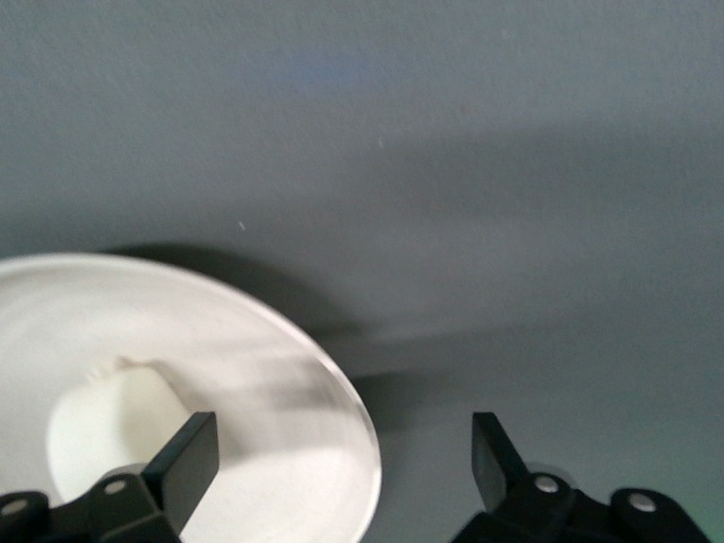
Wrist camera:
Looking from the camera, how much further away is the plate seen at column 261, row 375 than the spot at column 532, row 500 in metres?

Measured from the camera, the plate seen at column 261, row 375 sits behind the spot at column 532, row 500 by 0.084 metres.

Estimate the real-world distance between the bun seen at column 109, row 425 and the spot at column 299, row 233. In metres, please.

The spot at column 299, row 233 lies at a distance from the bun seen at column 109, row 425 of about 0.113 metres.

How much is the distance from the plate seen at column 261, row 375 to the spot at column 442, row 148 in metres?

The direct distance between the plate seen at column 261, row 375 and the spot at column 442, row 148 works out to 0.116 metres.

the depth at the bun seen at column 109, row 425 in metres?

The bun seen at column 109, row 425 lies at roughly 0.180 metres from the camera.

What's the camera's distance to the spot at column 442, row 148 in metres?

Judging by eye, the spot at column 442, row 148 is 0.158 metres from the camera.

